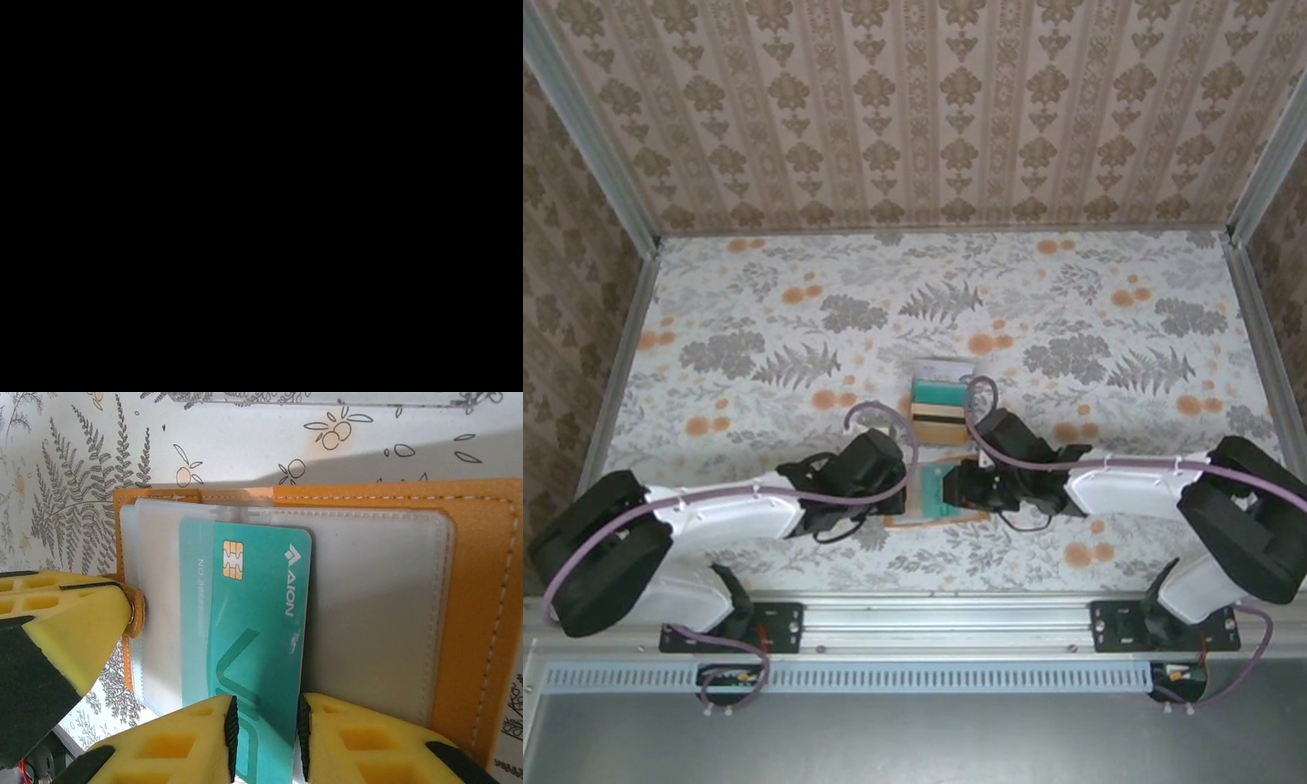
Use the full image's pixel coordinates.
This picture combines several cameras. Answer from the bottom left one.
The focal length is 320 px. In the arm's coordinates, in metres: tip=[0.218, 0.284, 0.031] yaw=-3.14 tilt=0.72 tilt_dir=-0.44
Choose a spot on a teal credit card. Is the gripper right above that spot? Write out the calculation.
Teal credit card: pixel (249, 613)
Going straight down, the gripper lands at: (273, 705)
Gap right in the image ≈ -0.010 m
Gap up in the image ≈ 0.027 m
Image right, in the arm's axes = (cos(yaw), sin(yaw)) = (cos(-3.14), sin(-3.14)) = (-1.000, -0.002)
Image up, in the arm's axes = (-sin(yaw), cos(yaw)) = (0.002, -1.000)
Move = gap right * image right + gap up * image up = -0.010 * (-1.000, -0.002) + 0.027 * (0.002, -1.000) = (0.010, -0.027) m
Goal = tip + move = (0.218, 0.284) + (0.010, -0.027) = (0.228, 0.257) m
Length of the move = sqrt(0.010^2 + (-0.027)^2) = 0.029 m
Lined up (within 0.02 m)? 0.029 >= 0.02, so no
